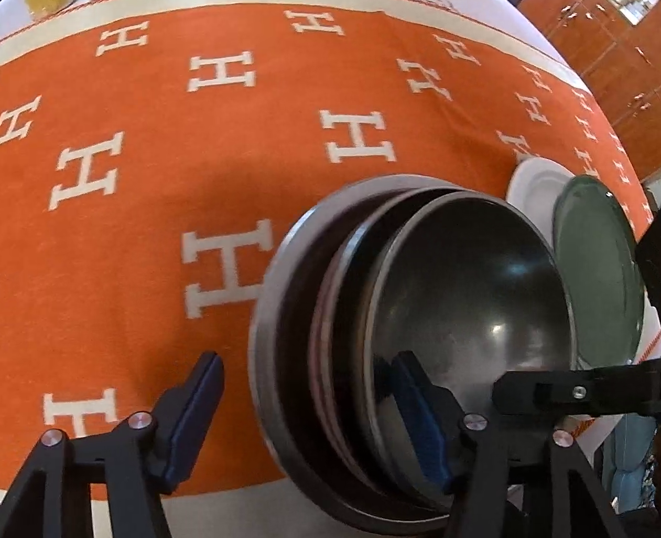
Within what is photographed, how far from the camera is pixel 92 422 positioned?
0.11 meters

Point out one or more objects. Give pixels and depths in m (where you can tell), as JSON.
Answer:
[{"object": "green plate", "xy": [600, 266]}, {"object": "white plate", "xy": [528, 179], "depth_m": 0.214}]

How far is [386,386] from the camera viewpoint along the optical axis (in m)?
0.11

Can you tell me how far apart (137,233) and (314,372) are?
11.8 cm

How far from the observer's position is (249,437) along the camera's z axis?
0.13 meters

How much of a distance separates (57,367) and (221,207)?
12.2cm

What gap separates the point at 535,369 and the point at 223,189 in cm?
18.2

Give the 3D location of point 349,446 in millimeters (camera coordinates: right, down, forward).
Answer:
(6, 51, 84)

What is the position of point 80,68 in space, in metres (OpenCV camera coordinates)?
(-0.195, -0.165, 0.162)

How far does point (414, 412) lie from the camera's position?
0.09m

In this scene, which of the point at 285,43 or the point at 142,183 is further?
the point at 285,43

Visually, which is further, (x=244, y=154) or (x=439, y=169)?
(x=439, y=169)

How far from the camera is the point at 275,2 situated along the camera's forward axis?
23.6 cm

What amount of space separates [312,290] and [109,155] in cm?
15.2

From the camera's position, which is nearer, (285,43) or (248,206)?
(248,206)

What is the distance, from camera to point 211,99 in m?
0.18

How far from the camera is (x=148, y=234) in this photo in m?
0.14

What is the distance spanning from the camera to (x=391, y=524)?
0.297 ft
